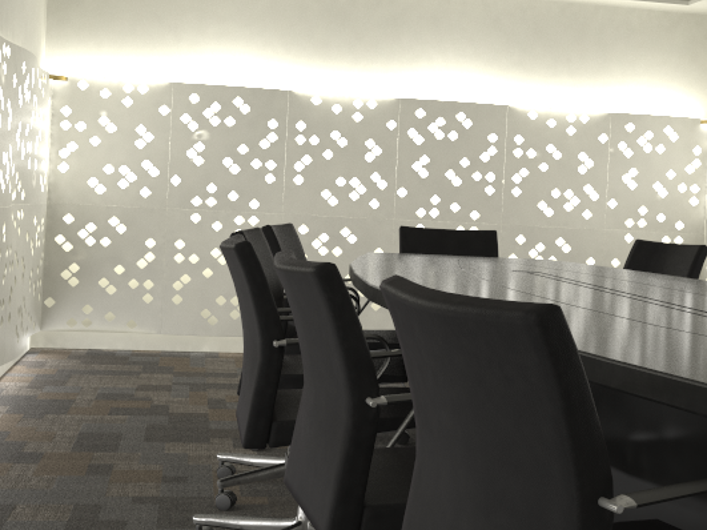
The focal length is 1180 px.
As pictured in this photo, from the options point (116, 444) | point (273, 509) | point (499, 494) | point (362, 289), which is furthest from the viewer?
point (116, 444)

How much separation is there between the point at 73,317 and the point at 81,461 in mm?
2503

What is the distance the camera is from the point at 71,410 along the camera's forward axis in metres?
4.57

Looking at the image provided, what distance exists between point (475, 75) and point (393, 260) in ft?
9.04

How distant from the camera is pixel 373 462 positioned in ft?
7.08

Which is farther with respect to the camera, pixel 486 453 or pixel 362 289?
pixel 362 289

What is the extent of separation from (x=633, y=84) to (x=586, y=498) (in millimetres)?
5636

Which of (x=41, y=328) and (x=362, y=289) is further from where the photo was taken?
(x=41, y=328)

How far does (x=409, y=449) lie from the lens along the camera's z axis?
7.50 feet

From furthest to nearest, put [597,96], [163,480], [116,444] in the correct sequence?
[597,96], [116,444], [163,480]

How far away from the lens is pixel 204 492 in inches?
135

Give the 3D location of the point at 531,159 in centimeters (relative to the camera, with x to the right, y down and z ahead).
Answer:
(98, -58, 641)

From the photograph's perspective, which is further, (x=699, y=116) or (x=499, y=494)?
(x=699, y=116)

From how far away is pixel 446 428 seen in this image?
1494 mm

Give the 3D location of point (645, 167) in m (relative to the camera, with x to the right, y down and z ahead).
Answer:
(1.63, -0.55, 6.50)

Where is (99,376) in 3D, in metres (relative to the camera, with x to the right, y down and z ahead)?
(-1.14, 0.50, 5.42)

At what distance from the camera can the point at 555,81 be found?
6.55 metres

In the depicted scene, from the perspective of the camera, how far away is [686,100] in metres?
6.65

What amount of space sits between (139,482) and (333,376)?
1.75m

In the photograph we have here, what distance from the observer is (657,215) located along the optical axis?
21.5 ft

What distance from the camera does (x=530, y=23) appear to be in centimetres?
651

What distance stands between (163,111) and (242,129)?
0.45m

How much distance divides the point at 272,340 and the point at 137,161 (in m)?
3.76
